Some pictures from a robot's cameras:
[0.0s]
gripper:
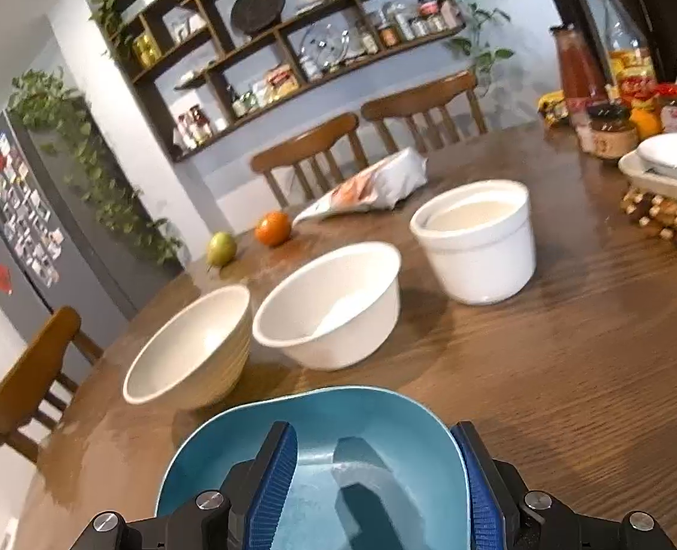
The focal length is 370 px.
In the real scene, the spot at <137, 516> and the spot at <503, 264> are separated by 32.7 cm, point to point.
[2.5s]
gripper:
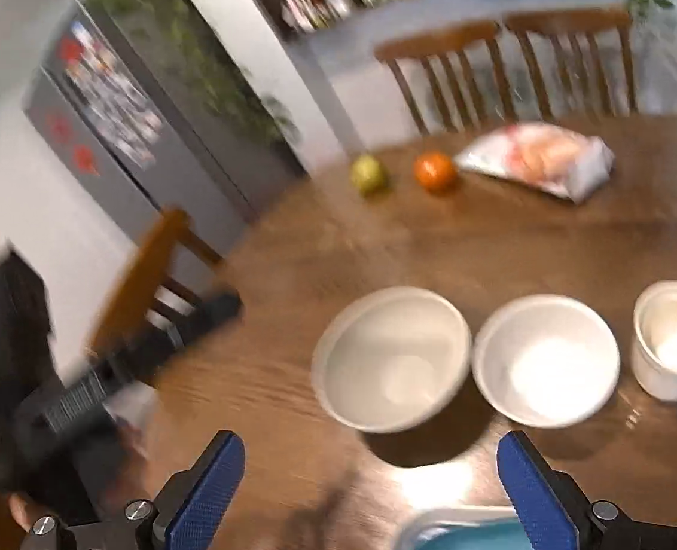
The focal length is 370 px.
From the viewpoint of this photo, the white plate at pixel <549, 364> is 28.0 cm away.
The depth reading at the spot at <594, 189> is 39.9 cm.
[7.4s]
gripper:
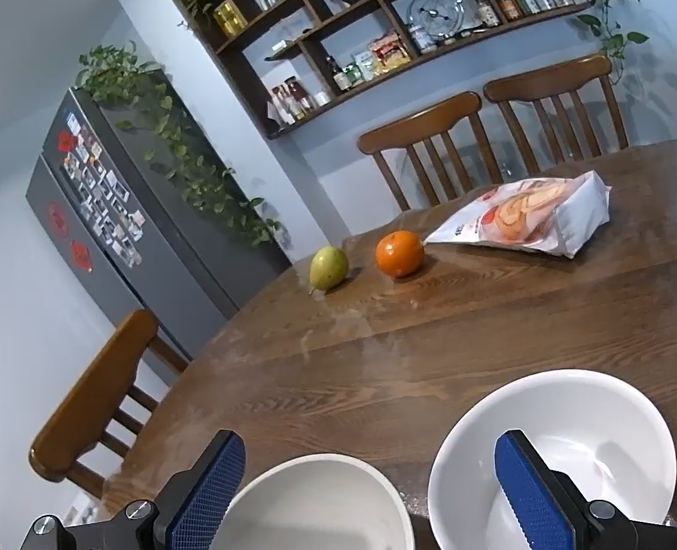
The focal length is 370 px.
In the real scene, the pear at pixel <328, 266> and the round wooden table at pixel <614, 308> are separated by 37.9 cm, point to point.
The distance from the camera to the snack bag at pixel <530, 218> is 31.4 cm.
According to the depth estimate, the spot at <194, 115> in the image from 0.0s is 144.1 cm from the camera.
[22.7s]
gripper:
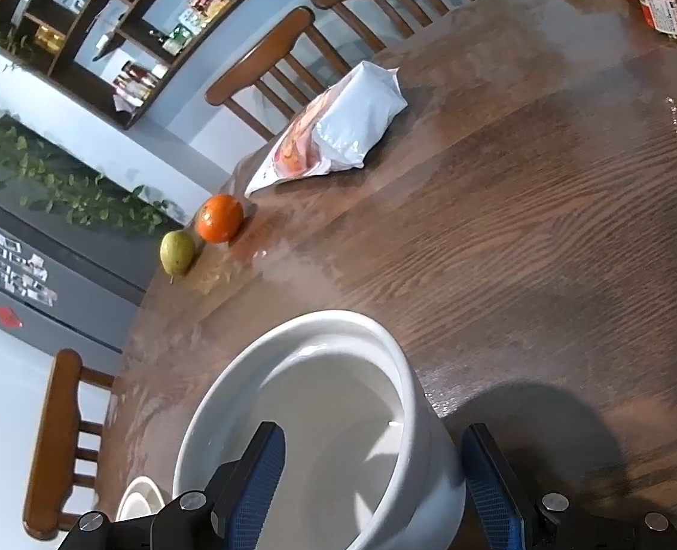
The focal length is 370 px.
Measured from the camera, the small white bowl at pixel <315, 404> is 12.6 cm away.
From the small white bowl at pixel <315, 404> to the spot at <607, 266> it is 13.4 cm.
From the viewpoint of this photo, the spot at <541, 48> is 24.0 cm away.
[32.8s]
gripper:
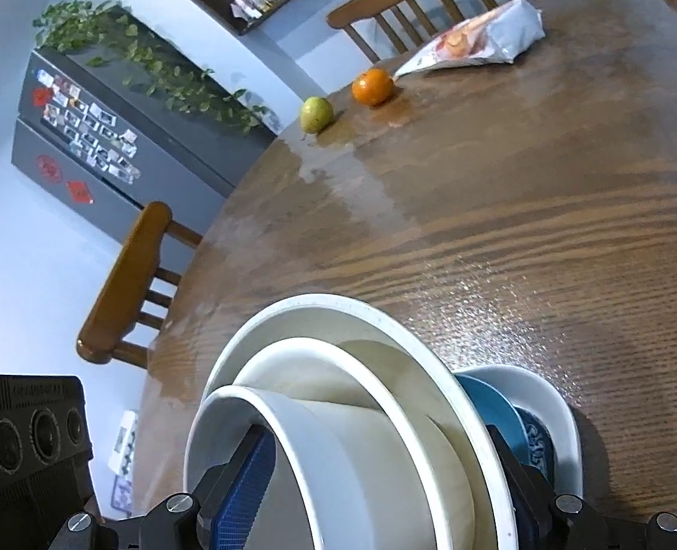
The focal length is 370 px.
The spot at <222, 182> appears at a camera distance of 140.9 cm.
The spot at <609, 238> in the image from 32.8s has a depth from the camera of 16.6 cm.
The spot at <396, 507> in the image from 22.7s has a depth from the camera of 6.4 cm.
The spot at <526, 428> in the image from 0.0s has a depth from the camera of 14.8 cm.
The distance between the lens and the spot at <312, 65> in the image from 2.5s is 139.9 cm.
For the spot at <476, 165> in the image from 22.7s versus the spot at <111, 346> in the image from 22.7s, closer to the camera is the spot at <476, 165> in the image from 22.7s.
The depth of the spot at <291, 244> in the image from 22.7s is 32.5 cm.
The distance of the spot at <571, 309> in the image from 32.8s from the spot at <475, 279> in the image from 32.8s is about 6.6 cm.
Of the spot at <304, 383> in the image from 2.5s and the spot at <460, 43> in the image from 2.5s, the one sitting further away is the spot at <460, 43> in the image from 2.5s.
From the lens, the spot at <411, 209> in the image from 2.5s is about 55.2 cm away.
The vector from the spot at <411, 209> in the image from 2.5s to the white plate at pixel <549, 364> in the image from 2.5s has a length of 33.3 cm.
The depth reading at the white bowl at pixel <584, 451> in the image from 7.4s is 15.0 cm.
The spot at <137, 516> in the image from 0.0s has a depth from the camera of 21.1 cm.
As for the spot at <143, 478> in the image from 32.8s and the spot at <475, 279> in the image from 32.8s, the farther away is the spot at <143, 478> in the image from 32.8s.
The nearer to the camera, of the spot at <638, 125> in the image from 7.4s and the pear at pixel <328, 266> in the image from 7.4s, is the pear at pixel <328, 266> in the image from 7.4s.
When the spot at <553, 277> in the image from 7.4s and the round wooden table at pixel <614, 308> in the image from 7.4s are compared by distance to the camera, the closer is the round wooden table at pixel <614, 308> in the image from 7.4s.
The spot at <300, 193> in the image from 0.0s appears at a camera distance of 156.4 cm.
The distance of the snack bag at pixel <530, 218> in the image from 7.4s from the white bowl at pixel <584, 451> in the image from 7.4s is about 22.7 cm.
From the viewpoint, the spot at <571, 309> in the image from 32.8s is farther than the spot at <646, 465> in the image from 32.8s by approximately 6.6 cm.
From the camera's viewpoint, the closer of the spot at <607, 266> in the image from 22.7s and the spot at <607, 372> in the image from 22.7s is the spot at <607, 372> in the image from 22.7s.
